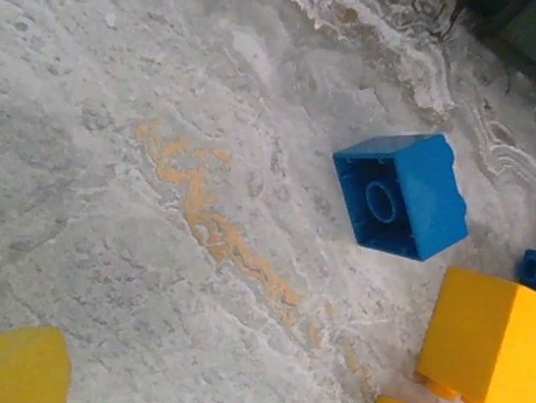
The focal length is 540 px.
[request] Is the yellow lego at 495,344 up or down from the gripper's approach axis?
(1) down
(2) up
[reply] (1) down
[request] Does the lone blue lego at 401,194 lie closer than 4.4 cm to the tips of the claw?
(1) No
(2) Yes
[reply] (1) No
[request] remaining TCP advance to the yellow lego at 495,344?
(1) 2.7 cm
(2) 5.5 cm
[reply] (2) 5.5 cm
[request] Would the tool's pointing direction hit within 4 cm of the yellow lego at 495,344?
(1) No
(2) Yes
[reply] (1) No
